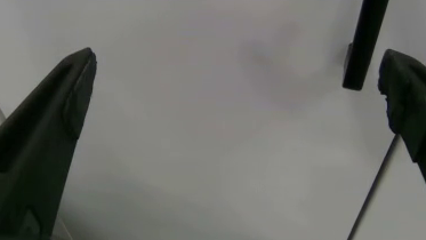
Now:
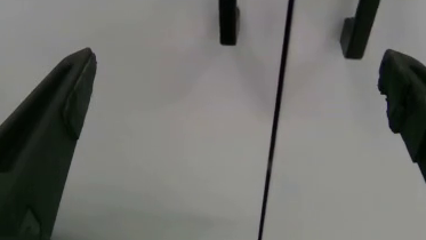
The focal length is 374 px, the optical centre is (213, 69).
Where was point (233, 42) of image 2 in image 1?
[358, 88]
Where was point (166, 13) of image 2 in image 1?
[282, 41]
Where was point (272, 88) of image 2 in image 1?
[388, 139]
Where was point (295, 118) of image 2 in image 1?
[408, 175]
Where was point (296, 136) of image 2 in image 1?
[404, 195]
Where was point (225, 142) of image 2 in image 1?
[317, 184]
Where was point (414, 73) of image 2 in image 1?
on the gripper
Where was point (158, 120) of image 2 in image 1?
[246, 149]
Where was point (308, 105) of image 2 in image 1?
out of view
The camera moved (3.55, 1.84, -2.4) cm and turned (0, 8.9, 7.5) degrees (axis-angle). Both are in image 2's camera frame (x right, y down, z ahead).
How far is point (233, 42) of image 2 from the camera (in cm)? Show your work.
Same point in image 1: (358, 88)
Lens distortion: small
Without the rotation = (358, 88) rotated by (0, -8.9, -7.5) degrees = (296, 73)
Shift in x = 296 − 233 = 63 px
Pixels from centre = 296 − 213 = 83 px
Depth = (focal length × move right − pixels from centre × move ahead) / shift = (374 × 3.55 − 83 × (-2.4)) / 63 = (1327.7 − (-199.2)) / 63 = 1526.9 / 63 = 24.2 cm
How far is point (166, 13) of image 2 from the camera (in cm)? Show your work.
Same point in image 1: (282, 41)
Lens distortion: small
Without the rotation = (282, 41) rotated by (0, -8.9, -7.5) degrees = (219, 37)
Shift in x = 219 − 166 = 53 px
Pixels from centre = 219 − 213 = 6 px
Depth = (focal length × move right − pixels from centre × move ahead) / shift = (374 × 3.55 − 6 × (-2.4)) / 53 = (1327.7 − (-14.4)) / 53 = 1342.1 / 53 = 25.3 cm
